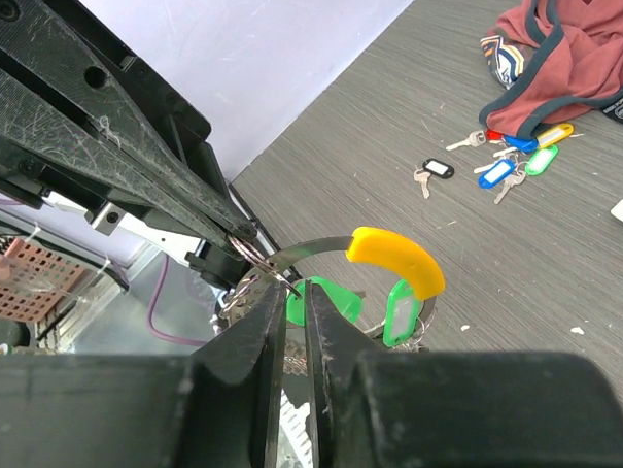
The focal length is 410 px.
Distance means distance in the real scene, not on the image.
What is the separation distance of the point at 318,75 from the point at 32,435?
0.87 meters

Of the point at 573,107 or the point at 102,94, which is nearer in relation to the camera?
the point at 102,94

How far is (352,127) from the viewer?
700 millimetres

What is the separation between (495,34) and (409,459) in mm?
697

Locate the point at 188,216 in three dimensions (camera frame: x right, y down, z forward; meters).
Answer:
(-0.046, -0.006, 0.150)

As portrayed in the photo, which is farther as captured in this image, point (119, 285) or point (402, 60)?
point (119, 285)

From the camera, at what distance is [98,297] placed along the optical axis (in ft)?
2.82

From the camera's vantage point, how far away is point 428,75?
66.4 centimetres

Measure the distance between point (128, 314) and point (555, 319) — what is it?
0.71 metres

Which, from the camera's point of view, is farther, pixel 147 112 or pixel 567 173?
pixel 567 173

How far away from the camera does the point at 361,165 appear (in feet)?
2.13

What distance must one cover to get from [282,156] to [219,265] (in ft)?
1.03

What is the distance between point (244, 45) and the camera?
724 millimetres

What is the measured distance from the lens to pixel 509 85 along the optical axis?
0.56 m

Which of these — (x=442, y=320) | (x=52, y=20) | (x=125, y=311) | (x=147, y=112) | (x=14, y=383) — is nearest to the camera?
(x=14, y=383)

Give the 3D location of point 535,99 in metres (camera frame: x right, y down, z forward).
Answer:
(0.284, -0.170, 0.519)

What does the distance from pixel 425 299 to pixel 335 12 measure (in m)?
0.74

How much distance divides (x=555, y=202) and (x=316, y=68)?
53.1 cm

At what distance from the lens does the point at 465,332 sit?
1.491 feet

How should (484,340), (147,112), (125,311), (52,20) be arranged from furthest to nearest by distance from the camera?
(125,311) > (484,340) > (147,112) > (52,20)

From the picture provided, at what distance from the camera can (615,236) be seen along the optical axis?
0.42 m

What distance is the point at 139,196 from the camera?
149 mm

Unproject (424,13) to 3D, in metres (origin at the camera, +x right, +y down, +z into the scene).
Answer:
(0.205, -0.398, 0.741)
